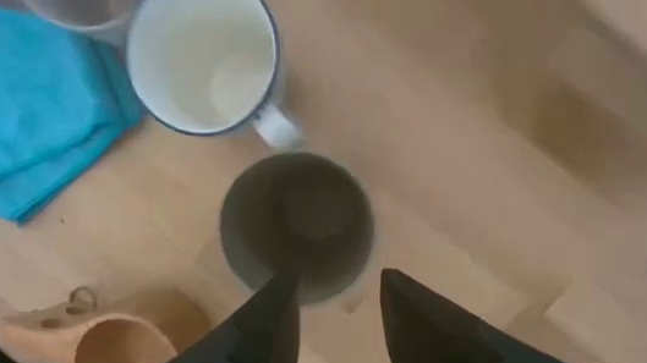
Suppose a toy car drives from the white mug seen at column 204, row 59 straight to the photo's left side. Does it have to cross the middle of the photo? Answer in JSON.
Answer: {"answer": "no"}
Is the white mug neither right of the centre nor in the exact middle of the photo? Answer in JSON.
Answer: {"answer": "yes"}
